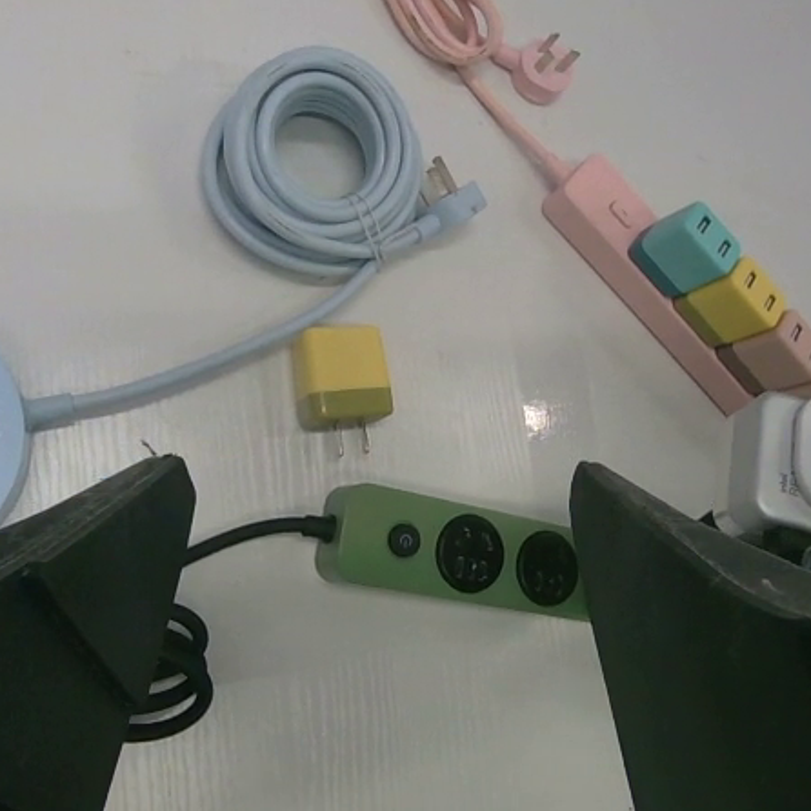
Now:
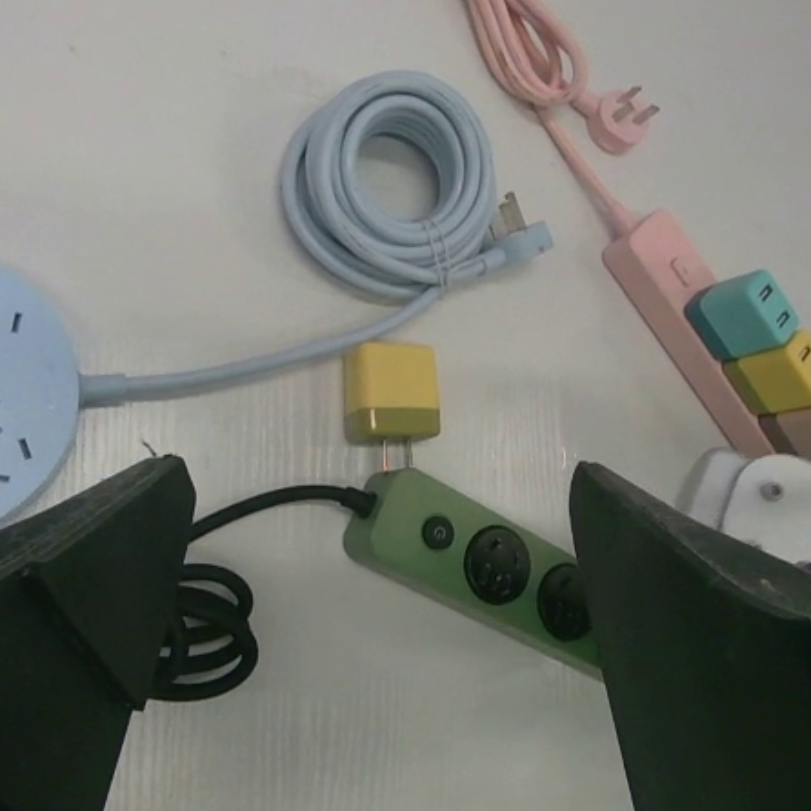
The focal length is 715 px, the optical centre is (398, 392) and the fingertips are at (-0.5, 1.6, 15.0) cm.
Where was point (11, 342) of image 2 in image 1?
out of view
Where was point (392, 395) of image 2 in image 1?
[341, 379]
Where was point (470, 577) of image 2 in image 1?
[444, 573]
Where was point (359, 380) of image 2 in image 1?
[306, 367]
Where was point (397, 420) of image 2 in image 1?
[349, 403]
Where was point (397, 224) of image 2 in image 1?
[323, 203]
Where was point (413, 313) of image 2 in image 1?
[353, 291]
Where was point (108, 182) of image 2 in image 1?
[26, 201]
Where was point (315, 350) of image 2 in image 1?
[258, 343]
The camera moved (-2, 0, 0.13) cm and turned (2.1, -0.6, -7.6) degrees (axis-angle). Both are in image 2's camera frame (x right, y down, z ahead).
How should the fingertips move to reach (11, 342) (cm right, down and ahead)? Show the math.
Match in image 1: out of view, so can't triangulate
Depth by eye ≈ 26.8 cm
Right of the camera ≈ -14.7 cm
Down from the camera ≈ -1.9 cm
Offset = (right, down, depth) - fingertips = (-14.7, -1.9, 26.8) - (-0.5, 1.6, 15.0) = (-14.2, -3.5, 11.8) cm
Between the fingers? no
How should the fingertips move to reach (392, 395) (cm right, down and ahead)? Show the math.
Match in image 1: (341, 379)
Lens distortion: small
With the camera's turn undone = (341, 379) rotated by (-2.1, 0.6, 7.6) degrees = (349, 398)
Parallax in x = 349 - 392 = -43 px
Pixels from centre = 349 - 398 = -49 px
Depth = (focal length × move right - pixels from centre × move ahead) / parallax = (715 × (-2) - (-49) × 0.13) / (-43) = (-1430 - (-6.37)) / (-43) = -1423.63 / (-43) = 33.1 cm
Right of the camera = (x - centre x) × depth / focal length = (392 - 398) × 33.1 / 715 = -0.3 cm
Down from the camera = (y - centre y) × depth / focal length = (395 - 392) × 33.1 / 715 = 0.1 cm
Offset = (right, down, depth) - fingertips = (-0.3, 0.1, 33.1) - (-0.5, 1.6, 15.0) = (0.2, -1.5, 18.1) cm
Between the fingers? no
